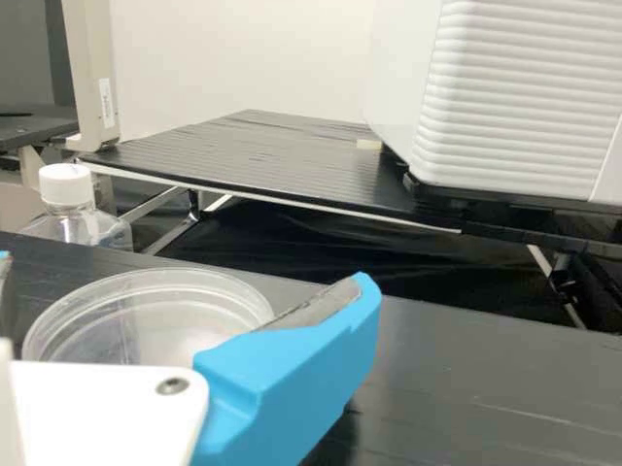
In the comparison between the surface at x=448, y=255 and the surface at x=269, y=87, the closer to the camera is the surface at x=448, y=255.
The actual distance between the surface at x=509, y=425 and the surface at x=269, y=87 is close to forty-one inches.
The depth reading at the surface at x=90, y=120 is eighteen inches.
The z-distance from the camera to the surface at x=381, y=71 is twenty-two inches.
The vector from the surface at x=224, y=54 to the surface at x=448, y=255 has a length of thirty inches.
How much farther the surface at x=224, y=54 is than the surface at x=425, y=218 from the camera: twenty-seven inches.
